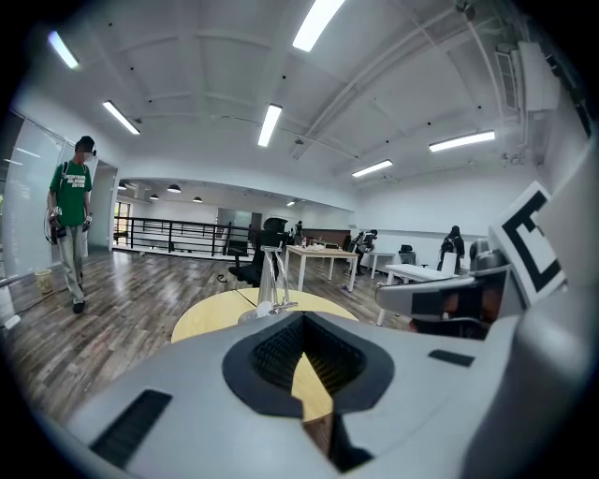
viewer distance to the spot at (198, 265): 291.7 centimeters
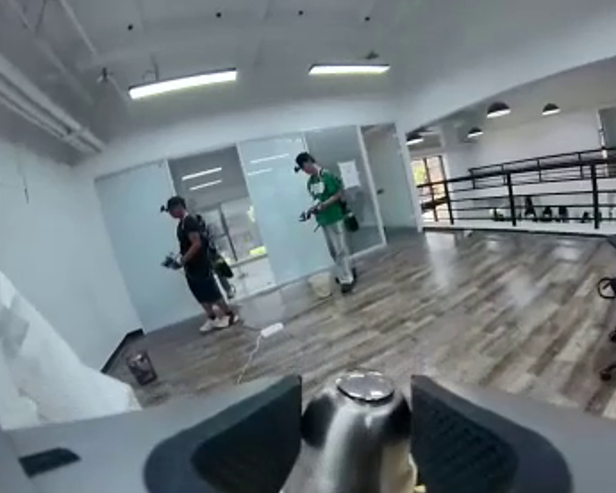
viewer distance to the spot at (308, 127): 447.9 centimeters
